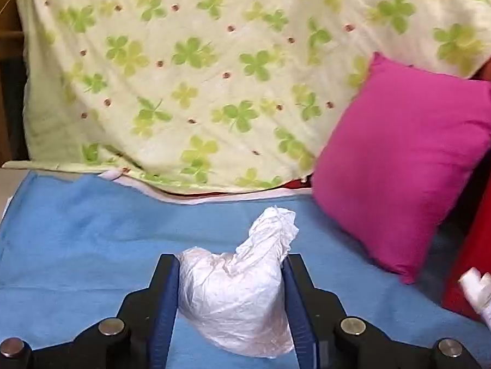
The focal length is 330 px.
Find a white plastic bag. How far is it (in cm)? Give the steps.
Position in the image: (232, 297)
Edge pixels: (180, 278), (282, 282)
Span in the image = √((282 - 180)² + (282 - 278)²) = 102 px
Actual span ≈ 3.6 cm
Depth = focal length × actual span / span in the image = 330 × 3.6 / 102 = 11.6 cm
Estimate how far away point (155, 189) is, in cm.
77.4
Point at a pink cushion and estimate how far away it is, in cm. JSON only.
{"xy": [401, 154], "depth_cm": 49.9}
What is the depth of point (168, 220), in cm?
69.0
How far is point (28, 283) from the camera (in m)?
0.47
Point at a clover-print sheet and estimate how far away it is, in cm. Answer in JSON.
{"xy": [205, 21], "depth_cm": 91.7}
